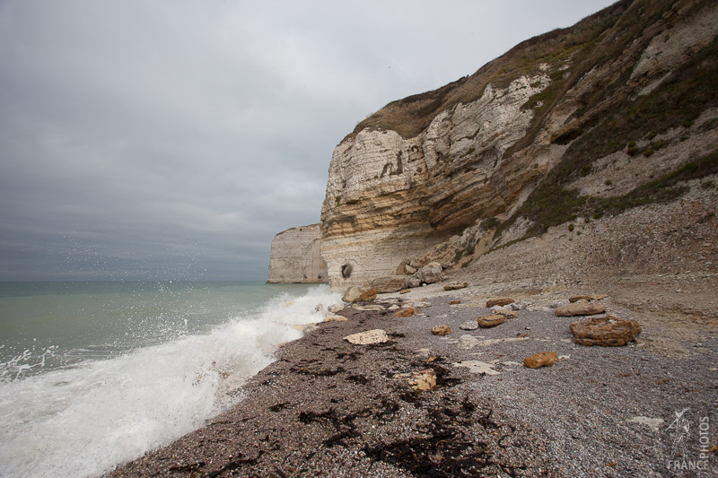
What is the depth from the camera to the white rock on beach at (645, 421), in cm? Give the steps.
Edge pixels: (626, 419), (661, 423)
Actual size parallel to the image plane ≈ 30.1 cm
Apparent size = √((661 - 626)² + (423 - 419)²) = 35 px
Focal length ≈ 290 px
Depth = focal length × actual size / apparent size = 290 × 30.1 / 35 = 249.4 cm
